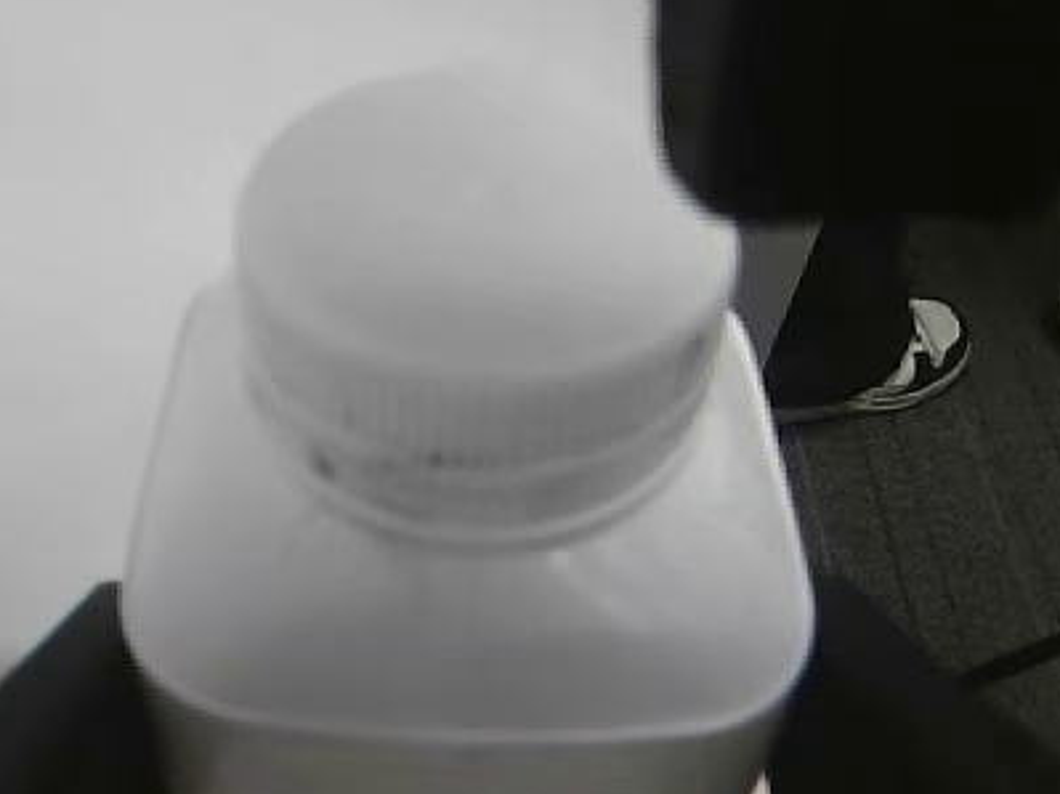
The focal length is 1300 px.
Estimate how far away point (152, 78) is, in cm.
30.5
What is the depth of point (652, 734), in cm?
9.9
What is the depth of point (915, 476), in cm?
109.6
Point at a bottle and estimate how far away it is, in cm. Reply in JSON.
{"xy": [468, 635], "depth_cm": 9.8}
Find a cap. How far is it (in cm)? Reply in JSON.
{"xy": [484, 290], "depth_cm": 9.3}
